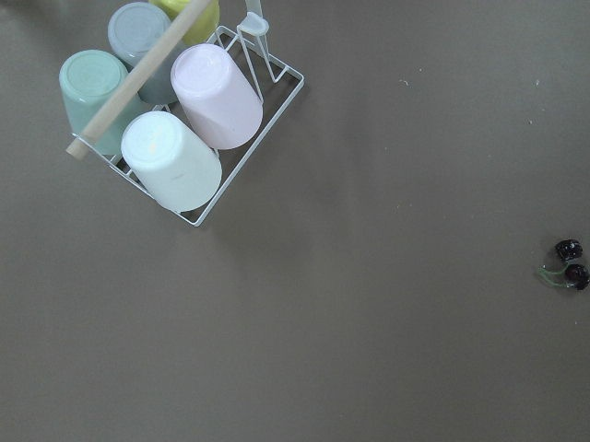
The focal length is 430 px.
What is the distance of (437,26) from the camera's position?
55.0 centimetres

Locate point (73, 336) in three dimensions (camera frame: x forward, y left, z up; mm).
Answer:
(483, 251, -128)

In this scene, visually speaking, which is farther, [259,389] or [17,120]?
[17,120]

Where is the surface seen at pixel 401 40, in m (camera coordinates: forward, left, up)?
(0.546, -0.135, 0.234)

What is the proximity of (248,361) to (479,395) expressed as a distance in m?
0.255

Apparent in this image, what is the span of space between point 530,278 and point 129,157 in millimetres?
442

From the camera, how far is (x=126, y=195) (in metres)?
0.513

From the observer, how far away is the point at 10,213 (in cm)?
51.1

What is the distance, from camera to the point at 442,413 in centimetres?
46.2

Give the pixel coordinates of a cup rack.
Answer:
[176, 101]

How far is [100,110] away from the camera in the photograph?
1.185 ft

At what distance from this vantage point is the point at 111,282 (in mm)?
494

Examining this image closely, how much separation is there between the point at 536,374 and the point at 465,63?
37.7 cm

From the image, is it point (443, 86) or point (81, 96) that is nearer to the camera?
point (81, 96)

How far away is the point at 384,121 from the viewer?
1.725 ft

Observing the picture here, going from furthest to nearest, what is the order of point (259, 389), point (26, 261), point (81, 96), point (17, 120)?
1. point (17, 120)
2. point (26, 261)
3. point (259, 389)
4. point (81, 96)

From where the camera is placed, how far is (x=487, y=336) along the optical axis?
1.562 ft

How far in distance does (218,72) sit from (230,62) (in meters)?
0.015
